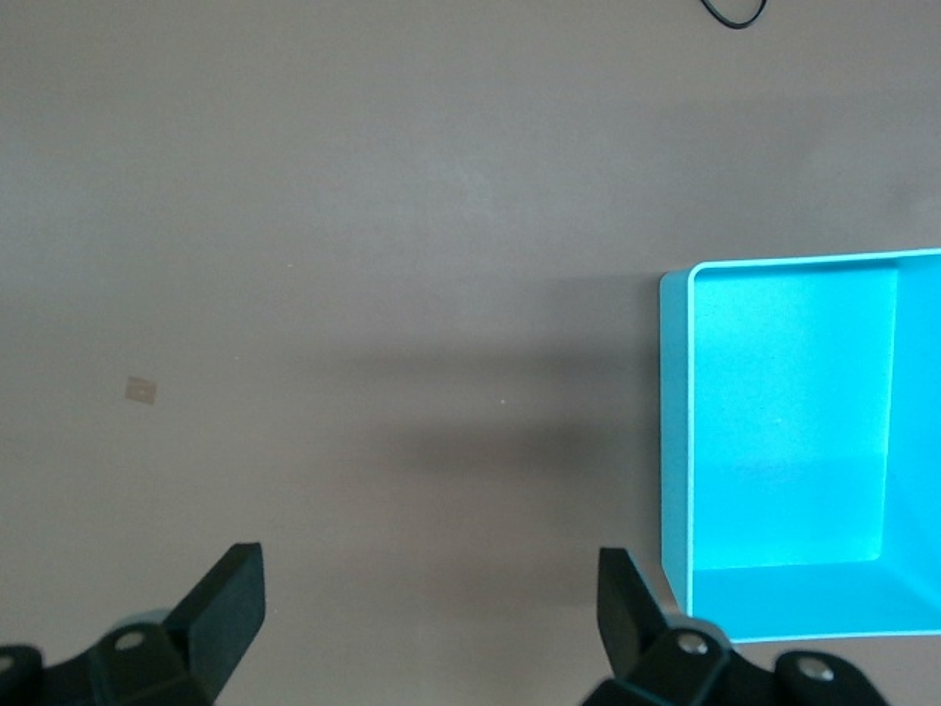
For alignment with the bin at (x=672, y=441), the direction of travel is right.
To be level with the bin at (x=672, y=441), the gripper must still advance 0.339 meters.
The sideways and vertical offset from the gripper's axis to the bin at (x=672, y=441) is 0.192 meters right and 0.058 meters down.
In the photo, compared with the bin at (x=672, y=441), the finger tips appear lower.
